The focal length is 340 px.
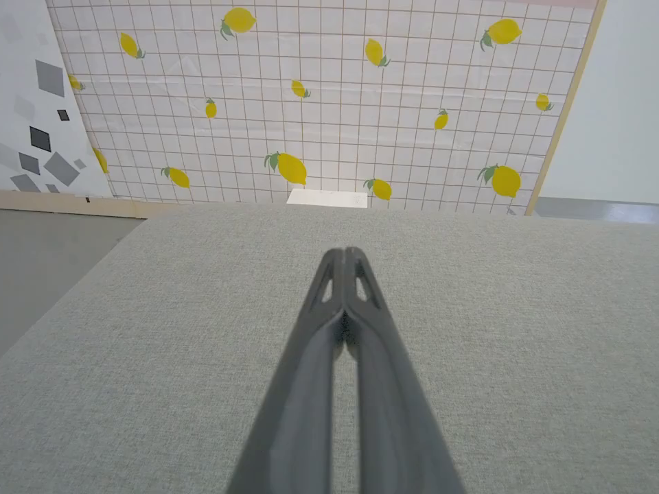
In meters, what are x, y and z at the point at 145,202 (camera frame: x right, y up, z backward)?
(-0.573, 0.142, -1.021)

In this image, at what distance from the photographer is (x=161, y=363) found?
0.788 ft

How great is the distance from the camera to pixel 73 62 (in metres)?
0.788

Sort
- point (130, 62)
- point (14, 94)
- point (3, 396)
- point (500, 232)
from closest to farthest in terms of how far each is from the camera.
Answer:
point (3, 396) → point (500, 232) → point (130, 62) → point (14, 94)

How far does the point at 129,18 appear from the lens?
72.5 centimetres

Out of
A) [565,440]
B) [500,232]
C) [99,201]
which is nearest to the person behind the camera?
[565,440]

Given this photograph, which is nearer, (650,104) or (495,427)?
(495,427)

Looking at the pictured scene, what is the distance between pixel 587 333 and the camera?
0.845 feet

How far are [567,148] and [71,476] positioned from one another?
126.2 cm

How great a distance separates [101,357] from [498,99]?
88.8 cm

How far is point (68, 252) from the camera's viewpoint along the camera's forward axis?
0.933m

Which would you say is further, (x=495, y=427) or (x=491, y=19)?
(x=491, y=19)

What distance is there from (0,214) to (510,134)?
63.56 inches

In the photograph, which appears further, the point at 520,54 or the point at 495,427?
the point at 520,54

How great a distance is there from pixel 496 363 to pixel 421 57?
72.2 cm

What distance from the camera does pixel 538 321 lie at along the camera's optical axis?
0.268 m

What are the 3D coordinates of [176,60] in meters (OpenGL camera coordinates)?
(-0.371, 0.450, -0.774)

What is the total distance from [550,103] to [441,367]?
81.2cm

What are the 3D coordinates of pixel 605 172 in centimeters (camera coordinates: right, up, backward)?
(87.4, 23.6, -102.0)

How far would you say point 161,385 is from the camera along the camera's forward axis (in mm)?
226

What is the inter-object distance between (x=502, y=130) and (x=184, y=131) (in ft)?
2.700

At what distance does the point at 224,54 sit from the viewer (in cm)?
76.0

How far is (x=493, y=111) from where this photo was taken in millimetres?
787
